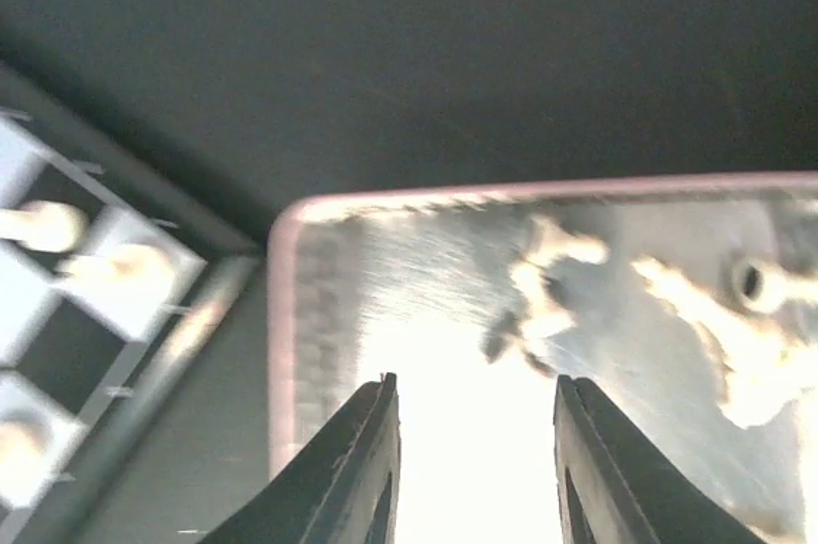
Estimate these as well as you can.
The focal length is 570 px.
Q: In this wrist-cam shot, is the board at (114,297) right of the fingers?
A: No.
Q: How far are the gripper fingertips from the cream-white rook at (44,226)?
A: The straight-line distance between the gripper tips and the cream-white rook at (44,226) is 0.15 meters.
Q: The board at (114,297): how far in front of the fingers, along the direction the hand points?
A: In the pointing direction, the distance still to close between the jaws and the board at (114,297) is 0.08 meters.
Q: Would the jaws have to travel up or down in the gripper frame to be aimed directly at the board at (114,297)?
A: In the gripper's own frame, pointing straight at the board at (114,297) requires the gripper to move down.
